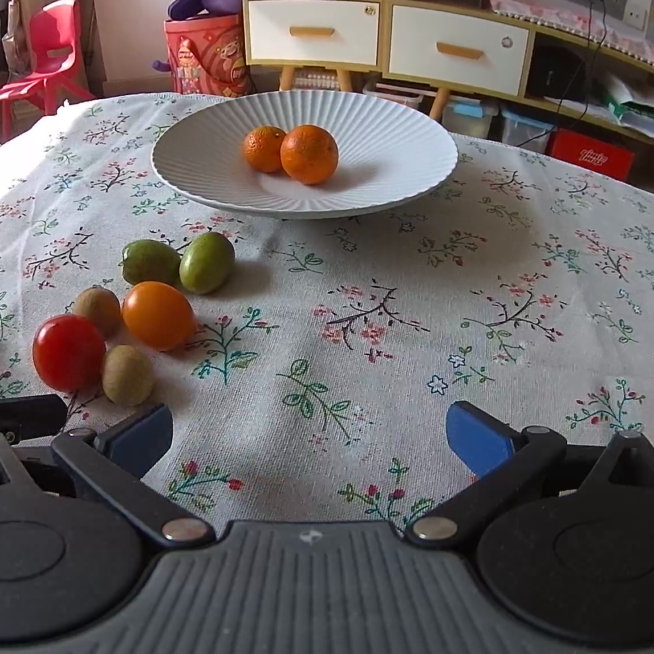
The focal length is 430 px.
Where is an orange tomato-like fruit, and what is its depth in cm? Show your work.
Pixel: (158, 316)
Opposite edges: (136, 337), (181, 292)
Size in pixels = sqrt((181 - 136)^2 + (337 - 292)^2) = 64 px
Actual size: about 2.9 cm
Distance = focal length * actual size / size in pixels = 430 * 2.9 / 64 = 19.5 cm
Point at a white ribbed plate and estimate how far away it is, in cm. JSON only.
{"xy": [396, 154], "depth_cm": 29.0}
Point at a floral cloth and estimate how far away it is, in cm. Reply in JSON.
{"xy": [539, 291], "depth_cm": 22.8}
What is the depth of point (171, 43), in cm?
105.6
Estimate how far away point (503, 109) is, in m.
1.025
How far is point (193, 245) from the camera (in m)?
0.215
